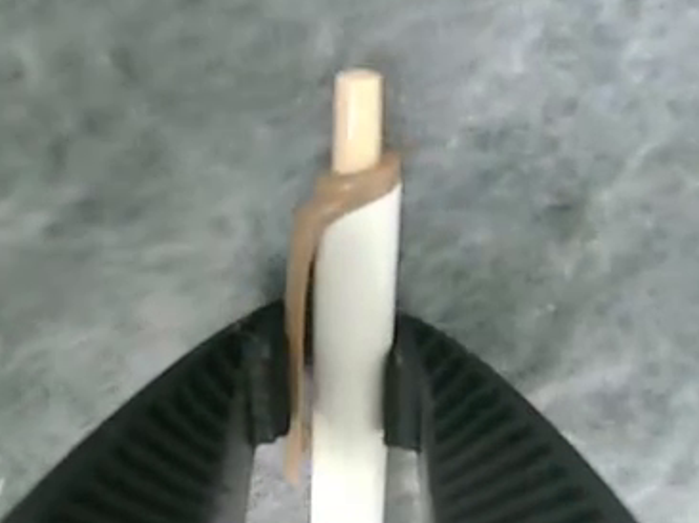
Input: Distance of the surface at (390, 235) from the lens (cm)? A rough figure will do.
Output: The depth is 11 centimetres.
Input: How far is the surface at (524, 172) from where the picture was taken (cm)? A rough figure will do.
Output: The camera is 11 centimetres from the surface at (524, 172).
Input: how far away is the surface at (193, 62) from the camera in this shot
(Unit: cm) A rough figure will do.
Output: I'd say 10 centimetres.
